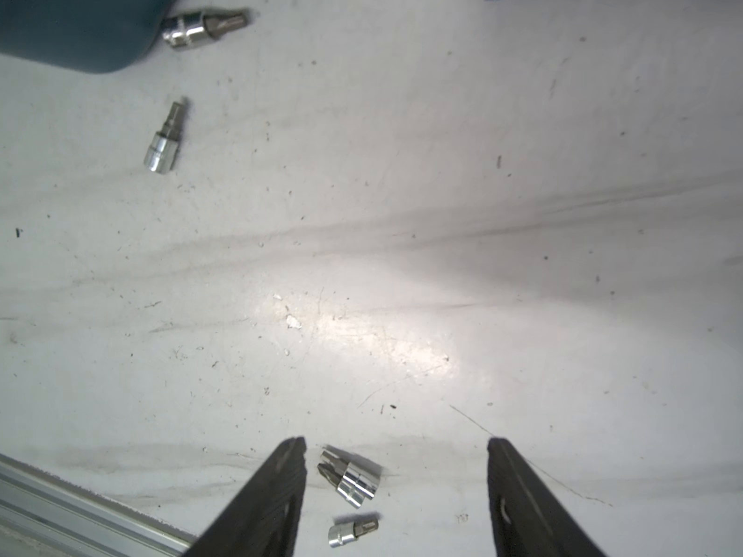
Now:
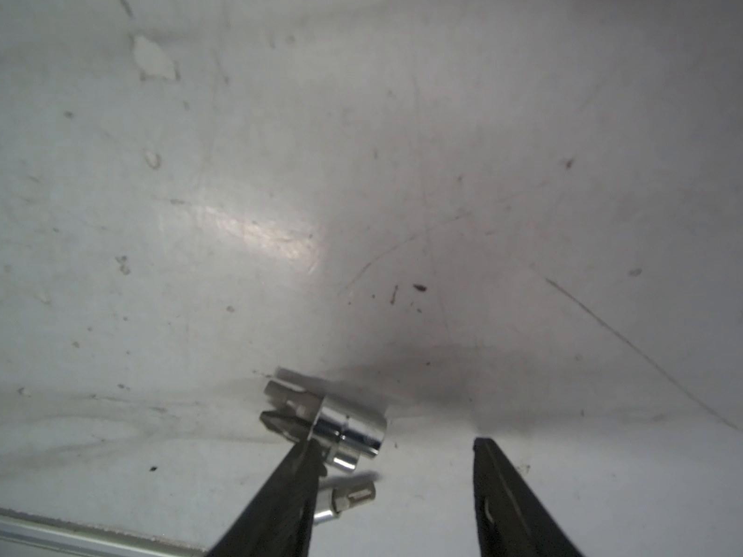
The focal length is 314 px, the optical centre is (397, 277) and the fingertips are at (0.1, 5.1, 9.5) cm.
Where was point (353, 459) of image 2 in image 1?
[360, 499]
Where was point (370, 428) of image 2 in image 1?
[370, 481]
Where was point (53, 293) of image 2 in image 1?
[234, 401]
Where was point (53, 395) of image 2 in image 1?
[218, 452]
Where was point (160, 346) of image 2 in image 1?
[274, 429]
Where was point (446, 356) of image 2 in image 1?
[409, 441]
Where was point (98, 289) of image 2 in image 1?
[253, 401]
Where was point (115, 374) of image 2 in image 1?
[250, 442]
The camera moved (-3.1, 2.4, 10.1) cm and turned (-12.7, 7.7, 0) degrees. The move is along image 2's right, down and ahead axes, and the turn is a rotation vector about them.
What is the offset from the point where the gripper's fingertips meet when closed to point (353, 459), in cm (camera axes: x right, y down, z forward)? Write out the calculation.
Match in image 1: (360, 499)
Lens distortion: small, but non-square pixels can throw off triangulation
Depth: about 9.9 cm
Right of the camera: about -1.4 cm
Down from the camera: about 5.4 cm
Offset = (right, down, depth) - fingertips = (-1.4, 5.4, 9.9) - (0.1, 5.1, 9.5) = (-1.5, 0.3, 0.4) cm
Between the fingers? yes
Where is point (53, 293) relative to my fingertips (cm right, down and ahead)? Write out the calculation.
Match in image 1: (234, 401)
Lens distortion: small
With the camera's turn undone = (234, 401) rotated by (12.7, -7.7, 0) degrees = (189, 332)
Shift in x = 189 - 53 = 136 px
Pixels from centre = 189 - 397 = -208 px
Depth = (focal length * move right - pixels from centre * move ahead) / shift = (314 * (-3.1) - (-208) * 10.1) / 136 = (-973.4 - (-2100.8)) / 136 = 1127.4 / 136 = 8.3 cm
Right of the camera = (x - centre x) * depth / focal length = (53 - 397) * 8.3 / 314 = -9.1 cm
Down from the camera = (y - centre y) * depth / focal length = (293 - 277) * 8.3 / 314 = 0.4 cm
Offset = (right, down, depth) - fingertips = (-9.1, 0.4, 8.3) - (0.1, 5.1, 9.5) = (-9.2, -4.7, -1.2) cm
Between the fingers? no
